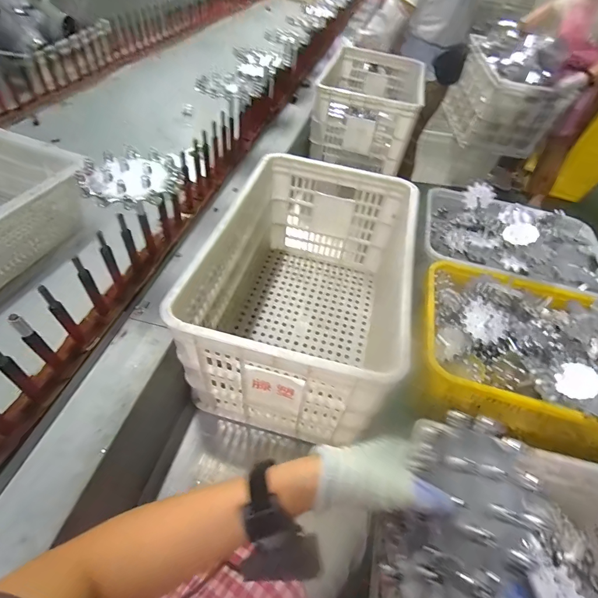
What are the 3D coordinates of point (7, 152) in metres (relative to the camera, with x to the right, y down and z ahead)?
(-0.605, -0.304, 0.729)

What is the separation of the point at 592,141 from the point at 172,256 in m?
2.483

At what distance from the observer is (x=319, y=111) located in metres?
1.177

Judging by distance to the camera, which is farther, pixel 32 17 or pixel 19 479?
pixel 32 17

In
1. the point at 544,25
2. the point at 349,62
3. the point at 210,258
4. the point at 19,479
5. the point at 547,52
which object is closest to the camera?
the point at 19,479

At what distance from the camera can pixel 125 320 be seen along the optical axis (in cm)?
58.6

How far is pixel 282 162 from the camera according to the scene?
79.7 centimetres

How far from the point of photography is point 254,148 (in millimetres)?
972

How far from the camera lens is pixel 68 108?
3.578 ft

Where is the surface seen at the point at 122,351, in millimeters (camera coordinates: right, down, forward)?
(-279, 84, 556)

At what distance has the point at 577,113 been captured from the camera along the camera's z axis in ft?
6.066

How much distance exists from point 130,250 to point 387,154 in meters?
0.934

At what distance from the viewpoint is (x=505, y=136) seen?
198.4 cm

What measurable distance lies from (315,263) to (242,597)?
725mm

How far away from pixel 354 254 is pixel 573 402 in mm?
798

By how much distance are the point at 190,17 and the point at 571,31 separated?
1.759 meters

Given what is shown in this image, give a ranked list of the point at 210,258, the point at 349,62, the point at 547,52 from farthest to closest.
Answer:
the point at 547,52 > the point at 349,62 > the point at 210,258

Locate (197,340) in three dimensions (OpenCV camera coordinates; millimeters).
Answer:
(-140, 57, 484)

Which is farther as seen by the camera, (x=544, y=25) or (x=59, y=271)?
(x=544, y=25)

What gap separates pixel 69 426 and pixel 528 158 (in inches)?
107.44

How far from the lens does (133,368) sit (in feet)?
1.774

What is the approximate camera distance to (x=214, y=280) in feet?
2.129

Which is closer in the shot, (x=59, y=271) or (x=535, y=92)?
(x=59, y=271)
